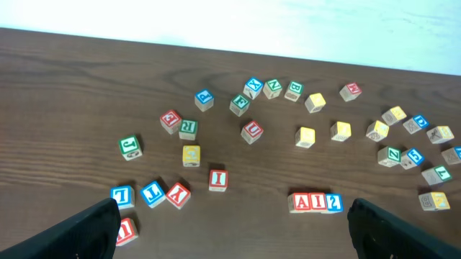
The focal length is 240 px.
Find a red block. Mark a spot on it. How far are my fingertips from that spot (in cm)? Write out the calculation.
Where the fingertips would meet: pixel (229, 212), depth ≈ 9.5 cm
Red block: pixel (127, 230), depth ≈ 35.2 cm
Ahead = object depth - fingertip depth = 35.2 - 9.5 = 25.7 cm
Right of the fingertips ≈ -15.7 cm
Down from the fingertips ≈ 11.9 cm
Straight-line distance = sqrt(ahead^2 + right^2 + down^2) = sqrt(25.7^2 + (-15.7)^2 + 11.9^2) = 32.4 cm
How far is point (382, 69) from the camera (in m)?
0.63
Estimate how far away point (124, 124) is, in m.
0.46
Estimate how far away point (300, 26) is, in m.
0.53
